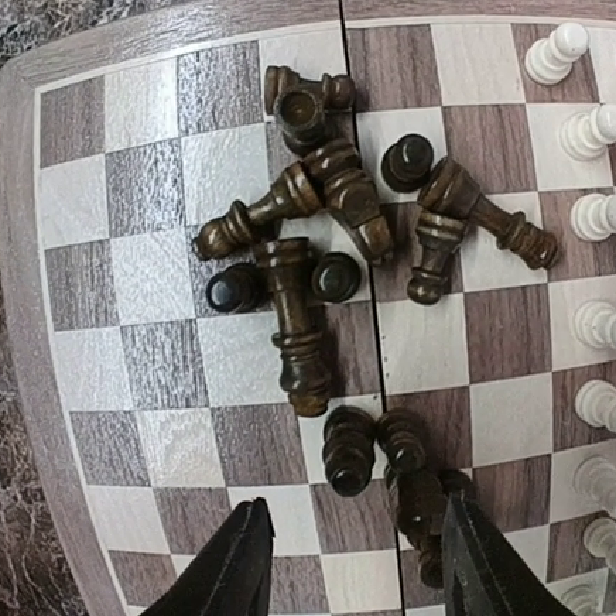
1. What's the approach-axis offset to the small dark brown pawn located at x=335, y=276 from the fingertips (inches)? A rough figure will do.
approx. 2in
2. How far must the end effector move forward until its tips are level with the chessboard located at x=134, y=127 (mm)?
approx. 96mm
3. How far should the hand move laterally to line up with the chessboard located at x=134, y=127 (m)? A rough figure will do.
0.08m to the left
